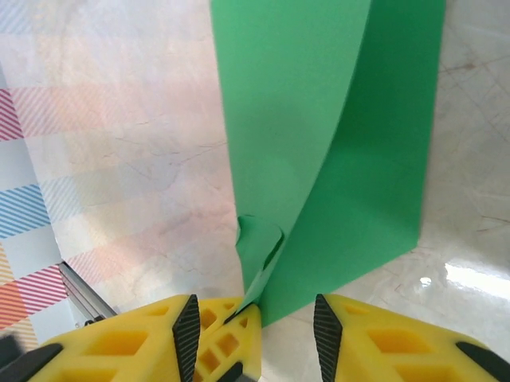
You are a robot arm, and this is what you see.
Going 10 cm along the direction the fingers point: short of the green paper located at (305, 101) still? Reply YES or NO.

NO.

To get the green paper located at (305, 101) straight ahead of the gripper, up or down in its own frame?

Up.

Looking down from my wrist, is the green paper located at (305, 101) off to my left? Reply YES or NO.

NO.

